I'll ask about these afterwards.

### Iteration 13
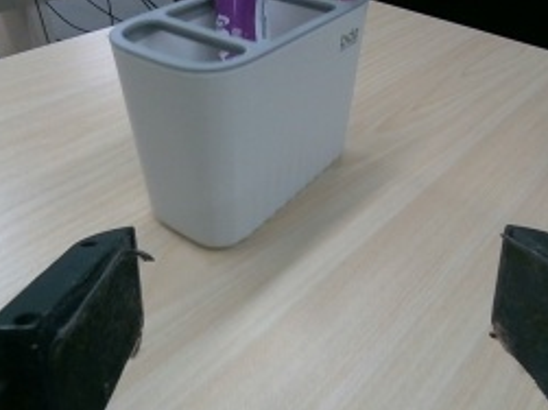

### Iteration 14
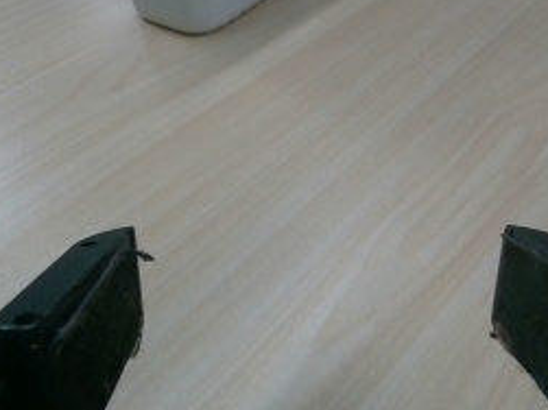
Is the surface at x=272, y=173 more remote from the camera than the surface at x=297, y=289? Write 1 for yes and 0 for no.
1
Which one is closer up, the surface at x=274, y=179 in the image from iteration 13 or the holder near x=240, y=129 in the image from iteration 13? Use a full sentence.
Comparing the surface at x=274, y=179 in the image from iteration 13 and the holder near x=240, y=129 in the image from iteration 13, the smaller distance from the camera belongs to the holder near x=240, y=129 in the image from iteration 13.
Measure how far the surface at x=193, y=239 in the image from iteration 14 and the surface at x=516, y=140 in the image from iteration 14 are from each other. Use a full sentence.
The vector from the surface at x=193, y=239 in the image from iteration 14 to the surface at x=516, y=140 in the image from iteration 14 has a length of 15.5 cm.
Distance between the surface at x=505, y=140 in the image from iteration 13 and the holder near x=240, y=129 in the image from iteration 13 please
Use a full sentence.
Measured in 3D, the distance from the surface at x=505, y=140 in the image from iteration 13 to the holder near x=240, y=129 in the image from iteration 13 is 25.0 cm.
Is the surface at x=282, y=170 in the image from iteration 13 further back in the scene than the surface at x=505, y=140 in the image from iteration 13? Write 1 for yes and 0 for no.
0
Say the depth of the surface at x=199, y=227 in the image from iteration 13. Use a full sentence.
From the lens, the surface at x=199, y=227 in the image from iteration 13 is about 26.1 cm away.
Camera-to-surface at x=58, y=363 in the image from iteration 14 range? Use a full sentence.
The surface at x=58, y=363 in the image from iteration 14 lies at roughly 6.6 cm from the camera.
